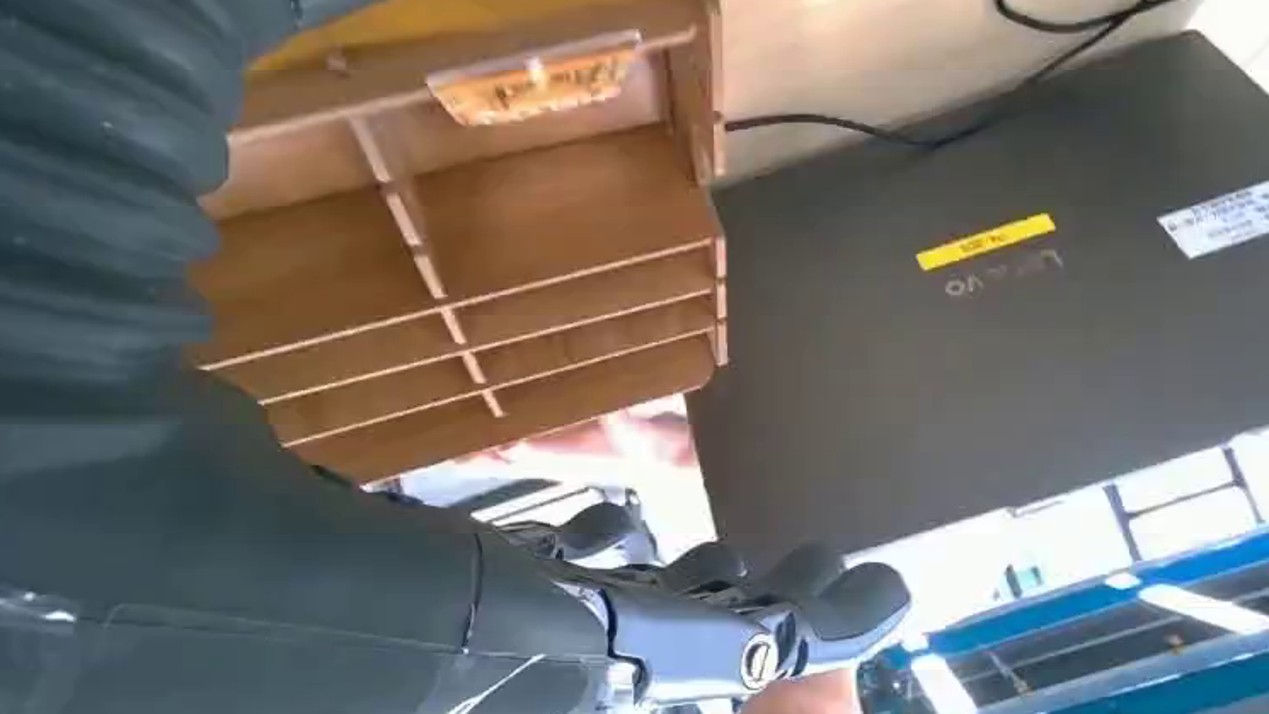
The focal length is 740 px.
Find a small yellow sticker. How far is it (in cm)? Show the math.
Location: (985, 242)
Endpoints: (920, 262), (1051, 220)
Span in pixels = sqrt((1051 - 920)^2 + (262 - 220)^2) = 138 px
True span ≈ 7.7 cm
Distance = focal length * true span / span in pixels = 740 * 7.7 / 138 = 41.3 cm
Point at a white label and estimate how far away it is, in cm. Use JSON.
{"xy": [1244, 217], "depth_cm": 38.5}
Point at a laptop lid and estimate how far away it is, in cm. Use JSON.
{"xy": [1082, 287], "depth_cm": 38.8}
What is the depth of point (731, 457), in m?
0.385
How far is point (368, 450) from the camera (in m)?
0.320
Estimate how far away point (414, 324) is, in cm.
28.1
